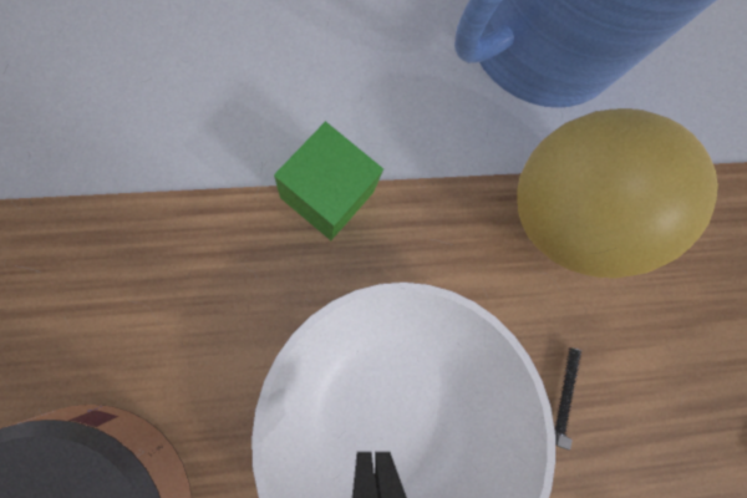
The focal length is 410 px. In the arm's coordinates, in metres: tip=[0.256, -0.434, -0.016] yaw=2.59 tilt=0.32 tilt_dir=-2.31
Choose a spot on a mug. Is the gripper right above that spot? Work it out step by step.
Mug: at (588, 9)
Spot straight below the gripper: (360, 434)
Gap right in the image ~ 0.081 m
Gap up in the image ~ 0.158 m
Image right, in the arm's axes = (cos(yaw), sin(yaw)) = (cos(2.59), sin(2.59)) = (-0.852, 0.524)
Image up, in the arm's axes = (-sin(yaw), cos(yaw)) = (-0.524, -0.852)
Move = gap right * image right + gap up * image up = 0.081 * (-0.852, 0.524) + 0.158 * (-0.524, -0.852) = (-0.152, -0.092) m
Goal = tip + move = (0.256, -0.434) + (-0.152, -0.092) = (0.104, -0.526) m
Distance to move = sqrt((-0.152)**2 + (-0.092)**2) = 0.178 m
Lined up (within 0.02 m)? 0.178 >= 0.02, so no
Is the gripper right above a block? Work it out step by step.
Block: at (328, 179)
Spot straight below the gripper: (360, 434)
Gap right in the image ~ -0.015 m
Gap up in the image ~ 0.099 m
Image right, in the arm's axes = (cos(yaw), sin(yaw)) = (cos(2.59), sin(2.59)) = (-0.852, 0.524)
Image up, in the arm's axes = (-sin(yaw), cos(yaw)) = (-0.524, -0.852)
Move = gap right * image right + gap up * image up = -0.015 * (-0.852, 0.524) + 0.099 * (-0.524, -0.852) = (-0.039, -0.092) m
Goal = tip + move = (0.256, -0.434) + (-0.039, -0.092) = (0.217, -0.526) m
Distance to move = sqrt((-0.039)**2 + (-0.092)**2) = 0.100 m
Lined up (within 0.02 m)? 0.100 >= 0.02, so no
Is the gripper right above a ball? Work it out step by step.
Ball: at (616, 193)
Spot straight below the gripper: (360, 434)
Gap right in the image ~ 0.080 m
Gap up in the image ~ 0.086 m
Image right, in the arm's axes = (cos(yaw), sin(yaw)) = (cos(2.59), sin(2.59)) = (-0.852, 0.524)
Image up, in the arm's axes = (-sin(yaw), cos(yaw)) = (-0.524, -0.852)
Move = gap right * image right + gap up * image up = 0.080 * (-0.852, 0.524) + 0.086 * (-0.524, -0.852) = (-0.113, -0.031) m
Goal = tip + move = (0.256, -0.434) + (-0.113, -0.031) = (0.143, -0.465) m
Distance to move = sqrt((-0.113)**2 + (-0.031)**2) = 0.117 m
Lined up (within 0.02 m)? 0.117 >= 0.02, so no
